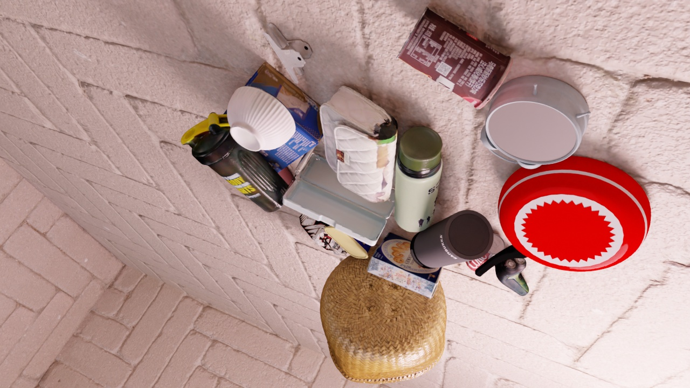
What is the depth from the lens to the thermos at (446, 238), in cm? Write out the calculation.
Edges: (411, 254), (492, 227)
Actual span parallel to the image plane ~ 15.7 cm
Span in the image = sqrt((492 - 411)**2 + (254 - 227)**2) = 85 px
Focal length ~ 490 px
Depth = focal length * actual span / span in the image = 490 * 15.7 / 85 = 90.5 cm
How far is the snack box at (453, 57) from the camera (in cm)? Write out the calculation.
Edges: (410, 32), (499, 87)
Actual span parallel to the image plane ~ 12.6 cm
Span in the image = sqrt((499 - 410)**2 + (87 - 32)**2) = 105 px
Depth = focal length * actual span / span in the image = 490 * 12.6 / 105 = 58.8 cm
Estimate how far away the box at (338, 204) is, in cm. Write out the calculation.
Edges: (294, 176), (386, 222)
Actual span parallel to the image plane ~ 19.8 cm
Span in the image = sqrt((386 - 294)**2 + (222 - 176)**2) = 103 px
Depth = focal length * actual span / span in the image = 490 * 19.8 / 103 = 94.2 cm
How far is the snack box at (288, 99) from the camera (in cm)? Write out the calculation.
Edges: (248, 79), (310, 150)
Actual span parallel to the image plane ~ 17.3 cm
Span in the image = sqrt((310 - 248)**2 + (150 - 79)**2) = 94 px
Depth = focal length * actual span / span in the image = 490 * 17.3 / 94 = 90.2 cm
